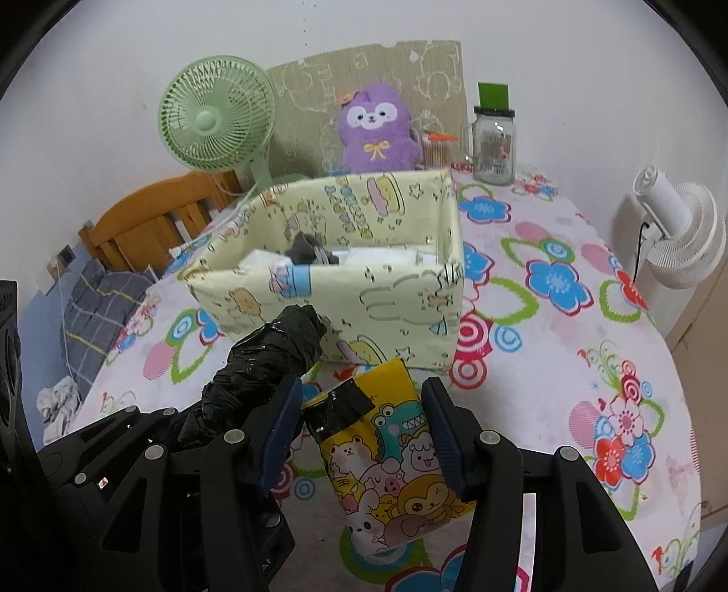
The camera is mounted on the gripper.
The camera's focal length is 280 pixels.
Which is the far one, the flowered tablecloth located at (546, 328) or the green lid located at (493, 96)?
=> The green lid is further.
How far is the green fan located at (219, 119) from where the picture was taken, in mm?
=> That's 313 millimeters.
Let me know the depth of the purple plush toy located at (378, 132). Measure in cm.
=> Close to 41.1 centimeters.
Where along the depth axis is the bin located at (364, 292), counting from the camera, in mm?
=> That's 154 millimeters.
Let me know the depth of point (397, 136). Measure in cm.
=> Close to 41.7 centimeters.
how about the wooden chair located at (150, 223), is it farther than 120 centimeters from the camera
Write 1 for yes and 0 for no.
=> 0
